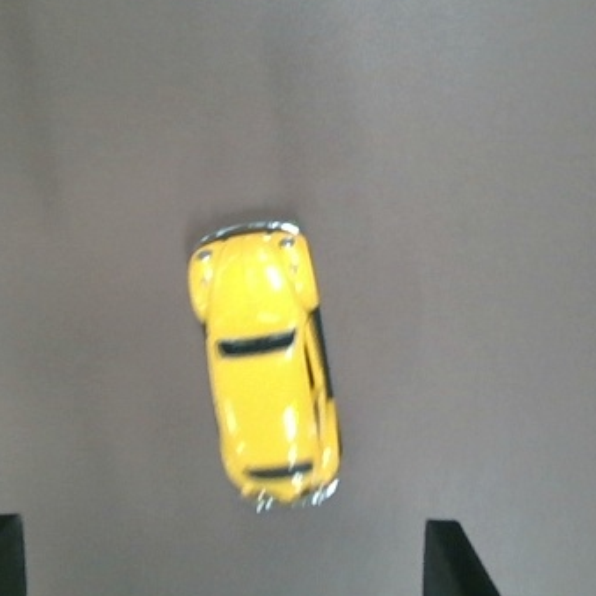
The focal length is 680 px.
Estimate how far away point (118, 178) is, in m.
0.262
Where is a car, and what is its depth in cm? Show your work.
Location: (266, 363)
Opposite edges: (209, 375), (326, 356)
Apparent size = √((326 - 209)² + (375 - 356)²) = 119 px
Physical size ≈ 4.4 cm
Distance from the camera = focal length × physical size / apparent size = 680 × 4.4 / 119 = 25.1 cm
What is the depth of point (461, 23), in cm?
24.7
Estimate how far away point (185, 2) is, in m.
0.249
